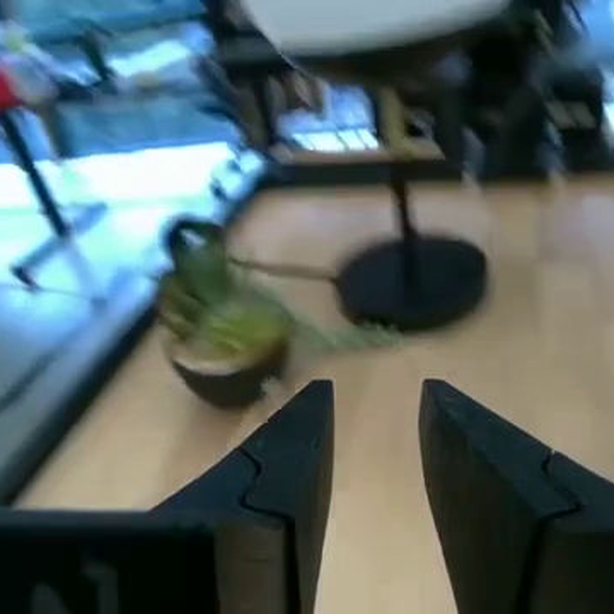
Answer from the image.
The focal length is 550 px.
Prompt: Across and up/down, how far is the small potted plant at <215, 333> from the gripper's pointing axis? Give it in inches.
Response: Left by 3.8 inches and down by 4.2 inches.

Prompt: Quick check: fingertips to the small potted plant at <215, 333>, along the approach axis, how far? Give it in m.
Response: Around 0.299 meters.

